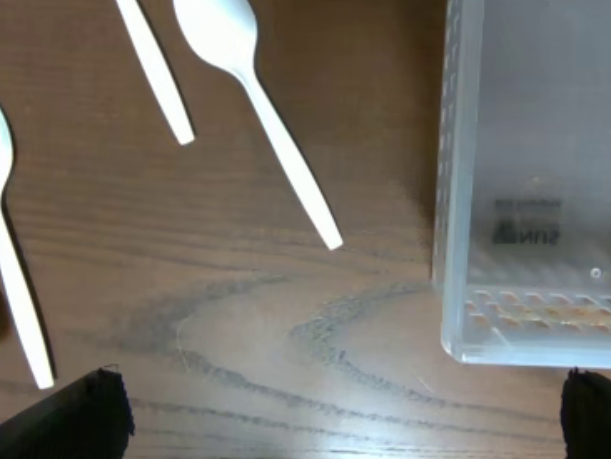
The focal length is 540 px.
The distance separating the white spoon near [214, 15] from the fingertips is 237 millimeters.
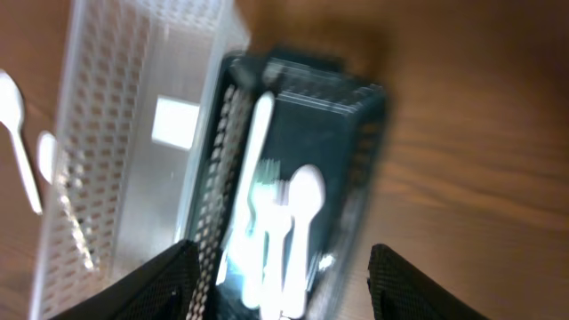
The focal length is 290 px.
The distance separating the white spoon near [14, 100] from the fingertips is 411 millimeters.
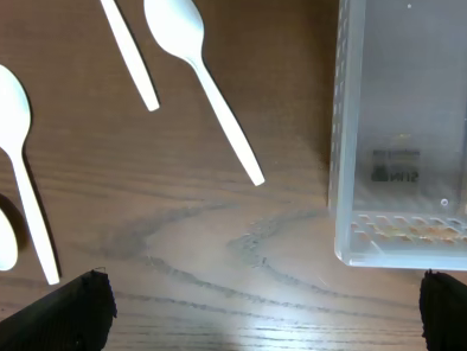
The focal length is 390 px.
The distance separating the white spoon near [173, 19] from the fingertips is 237 millimeters.
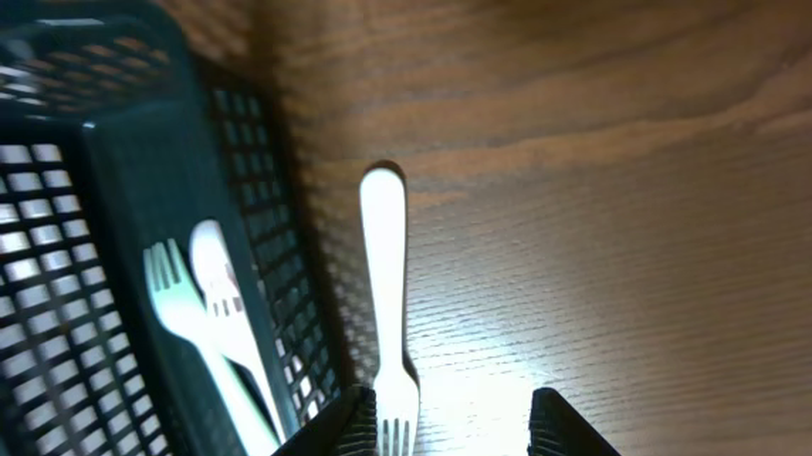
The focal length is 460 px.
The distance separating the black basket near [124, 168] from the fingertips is 229 millimeters.
